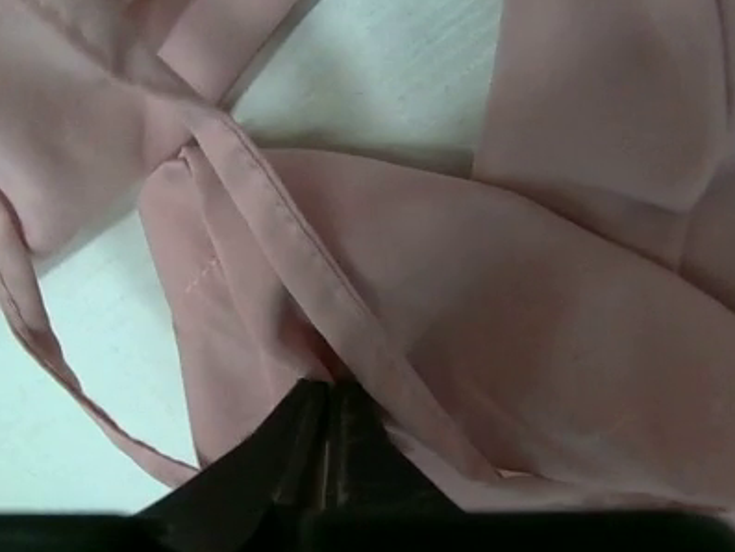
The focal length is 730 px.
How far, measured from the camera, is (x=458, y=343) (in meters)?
0.149

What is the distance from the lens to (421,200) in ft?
0.469

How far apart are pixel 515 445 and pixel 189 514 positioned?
0.090 metres

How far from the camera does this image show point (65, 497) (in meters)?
0.255

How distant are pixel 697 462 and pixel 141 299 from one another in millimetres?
135

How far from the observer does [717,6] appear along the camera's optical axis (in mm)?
117

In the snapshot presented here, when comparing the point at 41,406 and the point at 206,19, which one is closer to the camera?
the point at 206,19

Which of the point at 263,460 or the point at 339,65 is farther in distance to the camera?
the point at 339,65

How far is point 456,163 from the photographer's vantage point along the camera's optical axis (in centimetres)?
14.5

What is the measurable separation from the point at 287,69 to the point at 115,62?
0.110 ft

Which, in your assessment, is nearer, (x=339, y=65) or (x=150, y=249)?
(x=339, y=65)

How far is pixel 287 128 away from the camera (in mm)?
149

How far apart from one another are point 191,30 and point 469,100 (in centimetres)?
5.5

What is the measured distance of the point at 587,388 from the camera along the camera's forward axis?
14.6cm

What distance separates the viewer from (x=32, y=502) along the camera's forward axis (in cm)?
26.3

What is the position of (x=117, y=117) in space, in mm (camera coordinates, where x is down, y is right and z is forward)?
(-33, -52, 151)

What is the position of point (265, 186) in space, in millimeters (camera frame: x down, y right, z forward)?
(-17, -20, 142)

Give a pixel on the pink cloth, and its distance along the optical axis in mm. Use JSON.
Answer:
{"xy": [611, 289], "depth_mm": 141}
